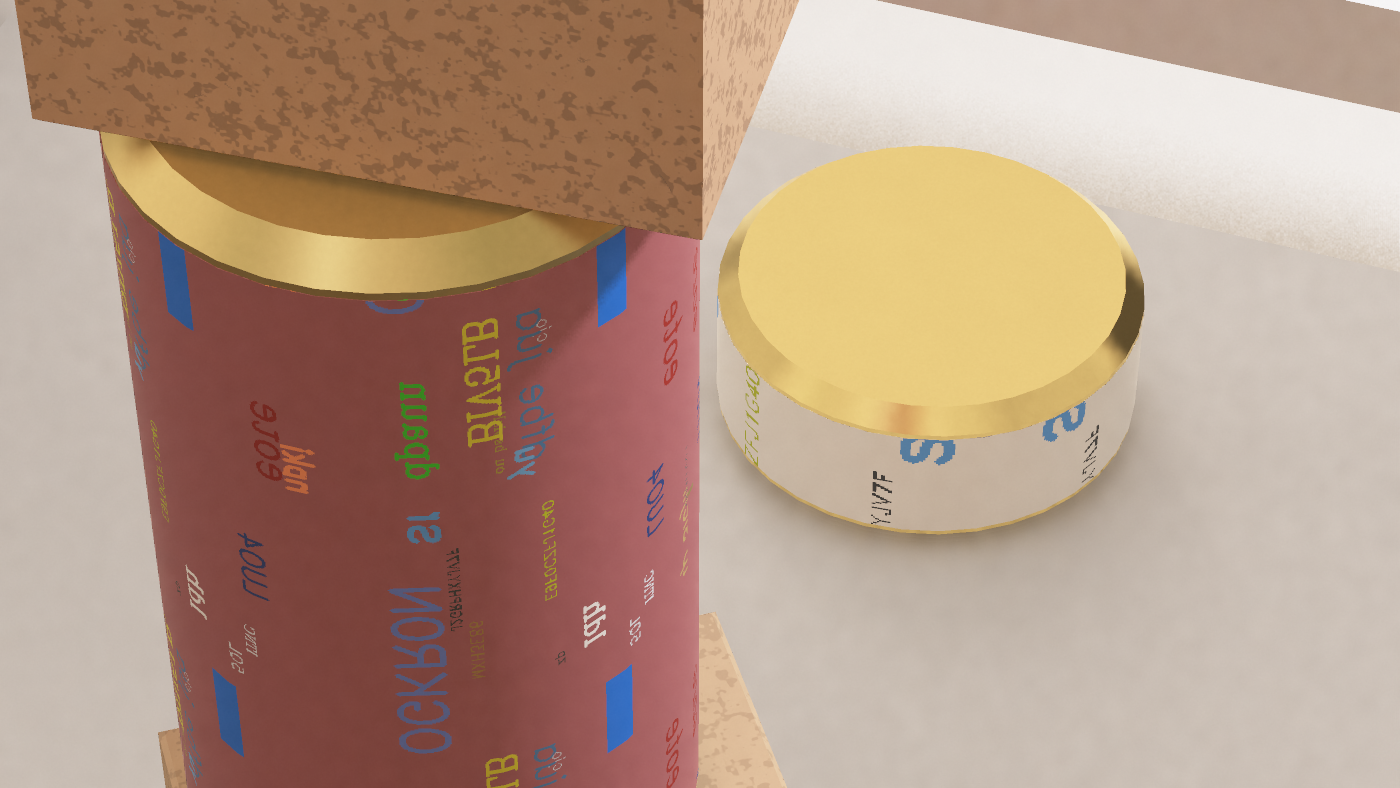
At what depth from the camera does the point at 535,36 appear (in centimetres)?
40.1

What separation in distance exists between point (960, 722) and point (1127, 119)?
20.2 cm

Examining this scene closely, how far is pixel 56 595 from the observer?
0.776m

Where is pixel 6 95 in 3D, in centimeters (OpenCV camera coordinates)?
(-15.4, -6.6, 88.5)

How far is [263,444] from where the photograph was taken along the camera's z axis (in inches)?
17.12

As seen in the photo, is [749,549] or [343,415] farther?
[749,549]

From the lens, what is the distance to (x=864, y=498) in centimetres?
77.9

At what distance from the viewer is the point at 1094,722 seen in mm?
753

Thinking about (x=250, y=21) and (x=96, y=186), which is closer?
(x=250, y=21)

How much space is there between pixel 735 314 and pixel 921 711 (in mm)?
89

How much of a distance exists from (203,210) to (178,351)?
0.021 m

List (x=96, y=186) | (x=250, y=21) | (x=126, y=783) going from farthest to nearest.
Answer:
(x=96, y=186), (x=126, y=783), (x=250, y=21)

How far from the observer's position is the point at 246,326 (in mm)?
423

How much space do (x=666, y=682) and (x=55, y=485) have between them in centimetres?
33.9

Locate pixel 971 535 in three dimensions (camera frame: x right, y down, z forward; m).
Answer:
(0.054, 0.028, 0.788)

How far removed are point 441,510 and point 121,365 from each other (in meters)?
0.396

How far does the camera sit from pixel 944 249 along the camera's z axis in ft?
2.612

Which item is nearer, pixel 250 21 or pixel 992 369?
pixel 250 21

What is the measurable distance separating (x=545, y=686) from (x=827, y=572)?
321 millimetres

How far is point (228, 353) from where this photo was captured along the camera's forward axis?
1.402 ft

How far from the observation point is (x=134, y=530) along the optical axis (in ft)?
2.587

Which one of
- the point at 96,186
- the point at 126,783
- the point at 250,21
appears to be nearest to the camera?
the point at 250,21

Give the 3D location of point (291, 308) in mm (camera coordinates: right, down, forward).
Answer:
(-43, -9, 418)
